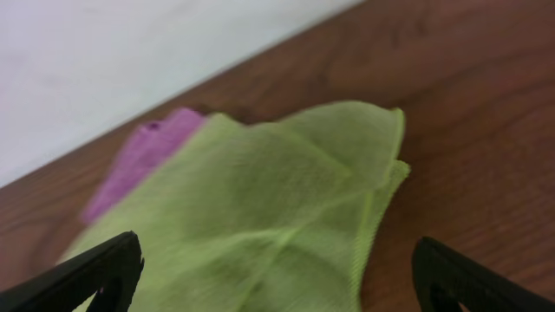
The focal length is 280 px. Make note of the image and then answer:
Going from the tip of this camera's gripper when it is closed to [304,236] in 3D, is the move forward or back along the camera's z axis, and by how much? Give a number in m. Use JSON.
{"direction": "forward", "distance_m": 0.067}

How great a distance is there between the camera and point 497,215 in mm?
162

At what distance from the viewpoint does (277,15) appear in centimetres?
25.4

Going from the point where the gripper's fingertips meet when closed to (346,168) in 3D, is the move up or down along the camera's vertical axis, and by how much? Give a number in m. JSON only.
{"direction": "up", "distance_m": 0.027}

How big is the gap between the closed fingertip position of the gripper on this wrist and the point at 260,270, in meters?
0.071

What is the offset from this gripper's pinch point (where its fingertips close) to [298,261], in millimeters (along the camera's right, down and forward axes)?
(14, 26, 64)

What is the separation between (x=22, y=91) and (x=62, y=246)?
0.133m

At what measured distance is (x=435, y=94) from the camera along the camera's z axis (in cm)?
19.9

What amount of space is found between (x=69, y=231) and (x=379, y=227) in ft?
0.813

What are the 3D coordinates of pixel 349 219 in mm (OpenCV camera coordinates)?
(43, 38, 165)

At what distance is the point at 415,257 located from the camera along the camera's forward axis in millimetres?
94

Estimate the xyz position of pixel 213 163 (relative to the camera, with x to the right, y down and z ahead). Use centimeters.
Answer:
(-4.0, 0.6, 18.7)

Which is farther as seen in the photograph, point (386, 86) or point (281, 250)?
point (386, 86)

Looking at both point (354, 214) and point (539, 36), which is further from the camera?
point (539, 36)

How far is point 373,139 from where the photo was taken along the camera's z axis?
170 mm

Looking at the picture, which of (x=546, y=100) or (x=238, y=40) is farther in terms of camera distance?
(x=238, y=40)

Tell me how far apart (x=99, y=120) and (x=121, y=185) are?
0.112m

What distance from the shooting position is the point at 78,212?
242 millimetres

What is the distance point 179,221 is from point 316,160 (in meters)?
0.092

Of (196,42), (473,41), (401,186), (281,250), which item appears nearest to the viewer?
(281,250)

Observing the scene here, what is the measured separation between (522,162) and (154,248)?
0.230 m

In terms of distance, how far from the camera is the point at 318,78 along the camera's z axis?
23.0cm

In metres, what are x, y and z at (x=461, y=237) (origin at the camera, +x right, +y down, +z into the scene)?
(0.109, 0.048, 0.162)

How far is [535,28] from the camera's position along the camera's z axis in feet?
0.646

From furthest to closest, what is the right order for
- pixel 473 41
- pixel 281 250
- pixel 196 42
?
pixel 196 42
pixel 473 41
pixel 281 250

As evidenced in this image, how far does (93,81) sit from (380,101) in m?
0.242

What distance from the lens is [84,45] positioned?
0.719ft
